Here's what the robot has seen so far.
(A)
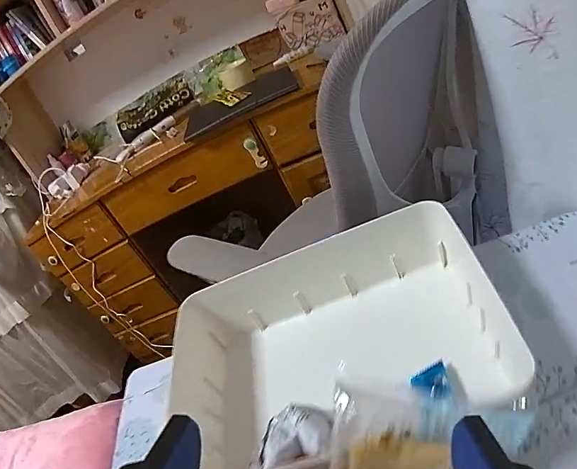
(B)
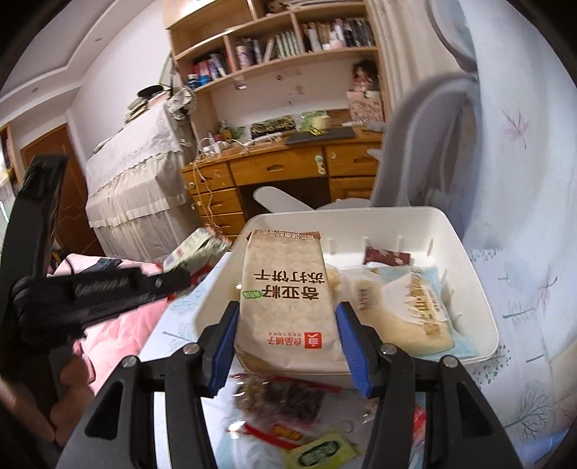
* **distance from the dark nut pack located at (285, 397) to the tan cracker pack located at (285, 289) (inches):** 5.4
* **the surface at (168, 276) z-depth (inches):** 5.8
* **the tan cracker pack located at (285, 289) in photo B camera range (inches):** 5.2
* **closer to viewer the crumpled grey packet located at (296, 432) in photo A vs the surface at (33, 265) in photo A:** crumpled grey packet located at (296, 432) in photo A
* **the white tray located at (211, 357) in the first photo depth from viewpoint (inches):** 19.7
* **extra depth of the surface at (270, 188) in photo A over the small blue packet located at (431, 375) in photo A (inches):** 34.2
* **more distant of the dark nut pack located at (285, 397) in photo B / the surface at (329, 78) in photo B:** surface at (329, 78) in photo B
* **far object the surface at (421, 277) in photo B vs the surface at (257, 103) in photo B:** surface at (257, 103) in photo B
